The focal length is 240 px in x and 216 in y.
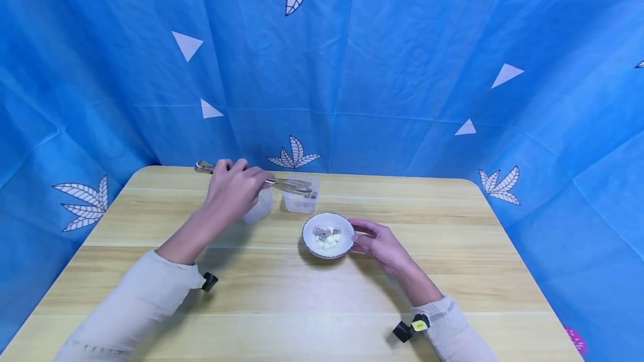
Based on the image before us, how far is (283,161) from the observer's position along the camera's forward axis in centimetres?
67.4

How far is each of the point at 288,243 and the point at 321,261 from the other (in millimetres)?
89

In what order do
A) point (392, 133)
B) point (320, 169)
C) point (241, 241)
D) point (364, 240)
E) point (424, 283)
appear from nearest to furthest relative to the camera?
point (424, 283) < point (364, 240) < point (241, 241) < point (392, 133) < point (320, 169)

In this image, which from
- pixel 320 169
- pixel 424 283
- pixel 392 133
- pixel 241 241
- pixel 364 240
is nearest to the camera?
pixel 424 283

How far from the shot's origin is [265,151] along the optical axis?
645mm

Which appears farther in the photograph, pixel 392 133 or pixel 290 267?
pixel 392 133

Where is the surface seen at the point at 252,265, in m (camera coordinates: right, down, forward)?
(-0.156, 0.199, 0.502)

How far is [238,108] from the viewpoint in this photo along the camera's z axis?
0.538 metres

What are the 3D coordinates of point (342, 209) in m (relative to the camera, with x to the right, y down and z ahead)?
(0.043, 0.083, 0.631)

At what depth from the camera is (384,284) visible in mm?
510

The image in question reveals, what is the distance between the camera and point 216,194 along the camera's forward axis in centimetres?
38.6

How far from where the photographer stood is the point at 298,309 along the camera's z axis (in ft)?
1.472

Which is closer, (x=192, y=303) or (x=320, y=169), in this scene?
(x=192, y=303)

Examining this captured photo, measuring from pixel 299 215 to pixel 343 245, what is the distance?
0.156 m

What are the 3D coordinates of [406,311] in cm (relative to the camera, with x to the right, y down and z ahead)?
(16.2, 29.4, 48.1)

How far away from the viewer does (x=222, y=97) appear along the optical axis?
0.515 metres

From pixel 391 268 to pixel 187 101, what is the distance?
0.572 metres

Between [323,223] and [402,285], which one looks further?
[323,223]

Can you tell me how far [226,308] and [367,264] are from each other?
0.302 m

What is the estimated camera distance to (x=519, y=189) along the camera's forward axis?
616 mm

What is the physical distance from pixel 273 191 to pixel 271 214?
7.9cm

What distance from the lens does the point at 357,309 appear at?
0.462 metres

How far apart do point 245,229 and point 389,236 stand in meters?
0.335
